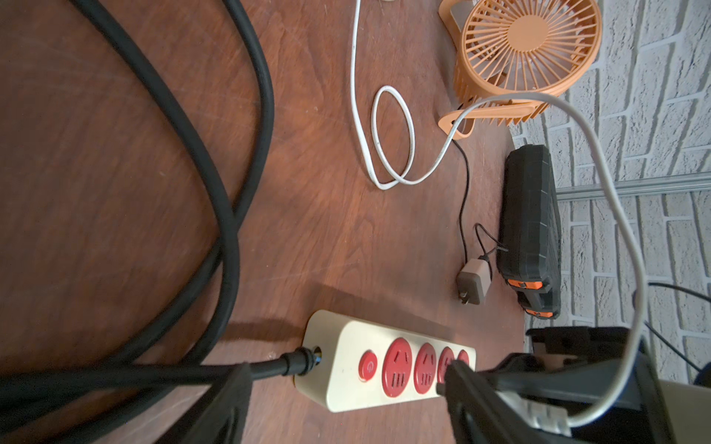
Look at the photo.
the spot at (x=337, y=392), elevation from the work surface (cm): 2.8
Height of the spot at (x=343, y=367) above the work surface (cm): 2.8
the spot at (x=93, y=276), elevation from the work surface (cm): 0.0
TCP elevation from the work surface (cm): 5.7
